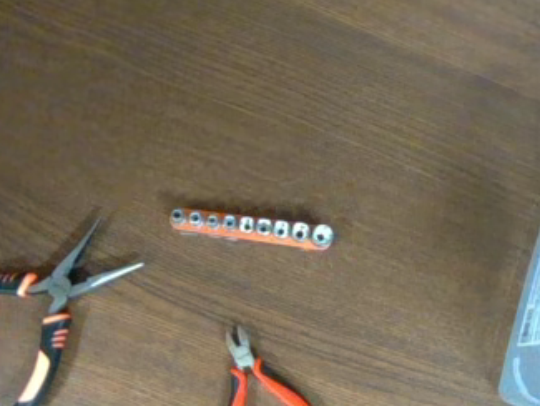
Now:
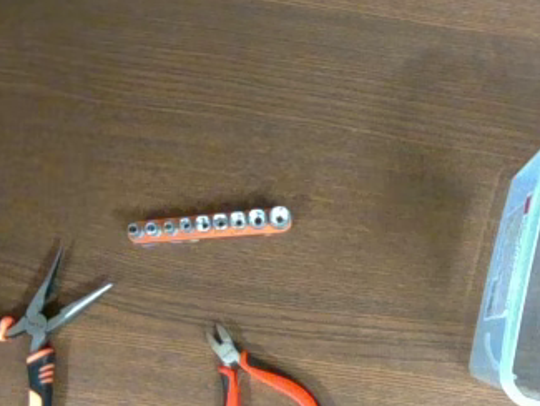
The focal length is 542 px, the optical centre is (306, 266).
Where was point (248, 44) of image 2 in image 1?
[323, 61]
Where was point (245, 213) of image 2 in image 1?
[289, 224]
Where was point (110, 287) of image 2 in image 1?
[140, 266]
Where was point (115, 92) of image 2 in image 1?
[185, 77]
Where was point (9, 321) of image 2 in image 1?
[33, 278]
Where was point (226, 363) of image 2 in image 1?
[239, 366]
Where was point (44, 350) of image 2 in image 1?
[61, 314]
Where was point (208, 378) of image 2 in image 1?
[218, 377]
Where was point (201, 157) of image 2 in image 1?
[256, 159]
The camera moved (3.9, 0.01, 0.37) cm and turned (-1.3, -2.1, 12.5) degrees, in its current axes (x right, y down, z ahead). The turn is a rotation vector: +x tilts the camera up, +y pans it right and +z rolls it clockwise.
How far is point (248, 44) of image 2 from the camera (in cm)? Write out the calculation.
Same point in image 1: (323, 61)
Lens distortion: small
Corrected for the turn = (323, 61) rotated by (1.3, 2.1, -12.5) degrees = (296, 46)
Disparity in x = 296 - 248 = 48 px
Pixels from centre = 296 - 306 = -10 px
Depth = (focal length × move right - pixels from centre × move ahead) / disparity = (542 × 3.9 - (-10) × 0.37) / 48 = (2113.8 - (-3.7)) / 48 = 2117.5 / 48 = 44.1 cm
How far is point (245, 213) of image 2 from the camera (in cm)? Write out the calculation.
Same point in image 1: (289, 224)
Lens distortion: small
Corrected for the turn = (289, 224) rotated by (1.3, 2.1, -12.5) degrees = (299, 214)
Disparity in x = 299 - 245 = 54 px
Pixels from centre = 299 - 306 = -7 px
Depth = (focal length × move right - pixels from centre × move ahead) / disparity = (542 × 3.9 - (-7) × 0.37) / 54 = (2113.8 - (-2.59)) / 54 = 2116.39 / 54 = 39.2 cm
